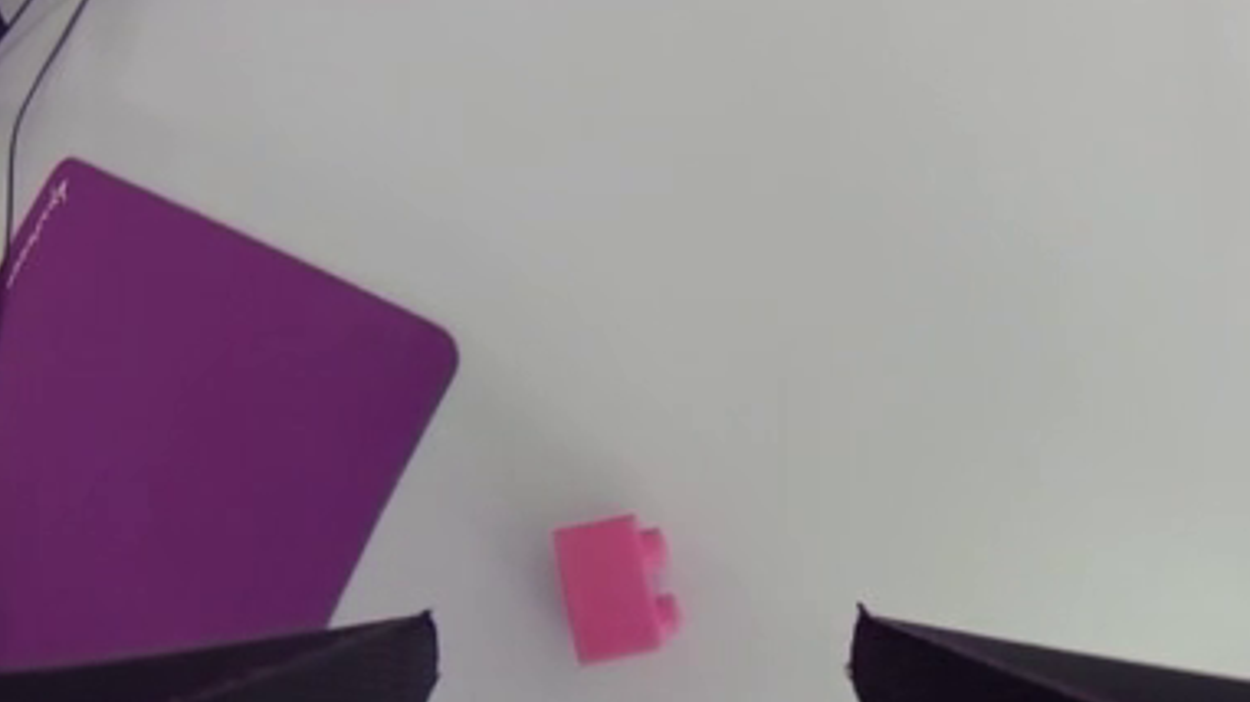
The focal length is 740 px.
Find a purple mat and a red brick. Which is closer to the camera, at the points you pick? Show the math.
Purple mat: at (162, 428), depth ~ 21.8 cm
Red brick: at (611, 588), depth ~ 16.5 cm
Depths: 16.5 < 21.8
Closer: red brick
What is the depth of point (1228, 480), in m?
0.18
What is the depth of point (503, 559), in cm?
20.0
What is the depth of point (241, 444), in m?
0.21
